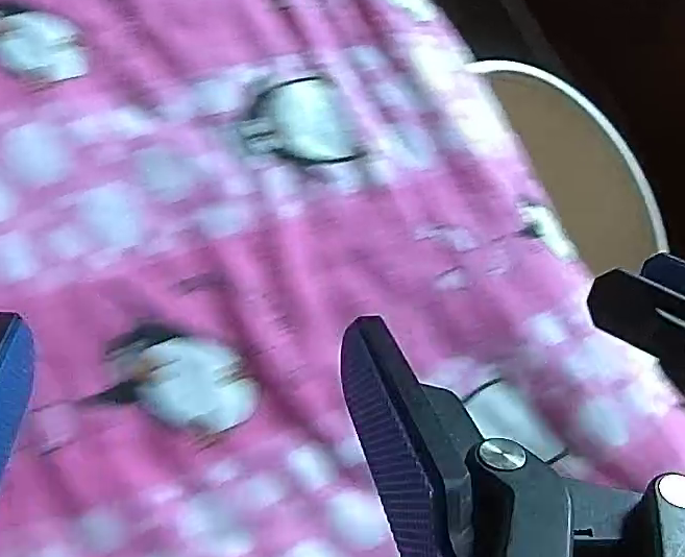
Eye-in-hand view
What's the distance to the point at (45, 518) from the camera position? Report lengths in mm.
170 mm

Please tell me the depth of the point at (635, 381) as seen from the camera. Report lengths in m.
0.264 m

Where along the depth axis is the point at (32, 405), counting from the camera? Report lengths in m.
0.178 m

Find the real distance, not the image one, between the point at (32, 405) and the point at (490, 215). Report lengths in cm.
19.7 cm

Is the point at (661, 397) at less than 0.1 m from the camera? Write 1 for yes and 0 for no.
0

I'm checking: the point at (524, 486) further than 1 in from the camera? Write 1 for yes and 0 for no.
1

